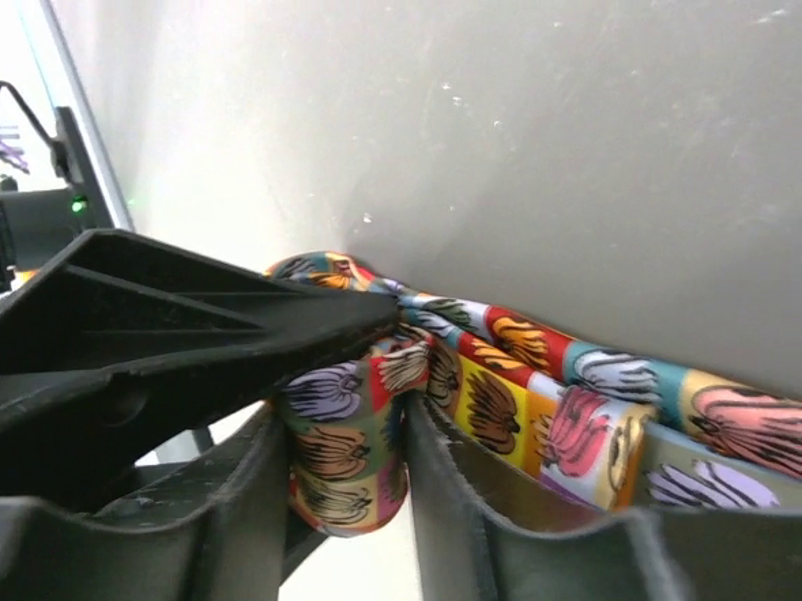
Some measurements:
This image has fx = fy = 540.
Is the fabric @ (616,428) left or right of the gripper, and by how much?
0.045 m right
